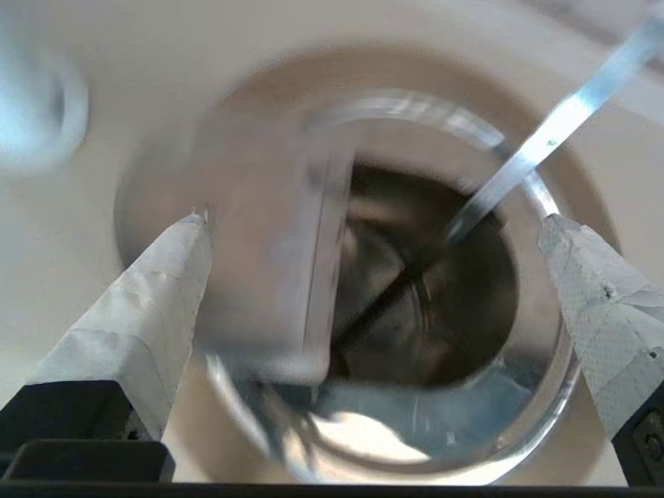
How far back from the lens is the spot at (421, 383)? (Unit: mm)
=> Roughly 260 millimetres.
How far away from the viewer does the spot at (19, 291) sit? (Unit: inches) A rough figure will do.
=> Roughly 9 inches.
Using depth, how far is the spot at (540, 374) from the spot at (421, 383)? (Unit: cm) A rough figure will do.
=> Roughly 8 centimetres.
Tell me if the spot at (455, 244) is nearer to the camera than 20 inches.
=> Yep.
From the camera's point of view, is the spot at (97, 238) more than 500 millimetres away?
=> Nope.
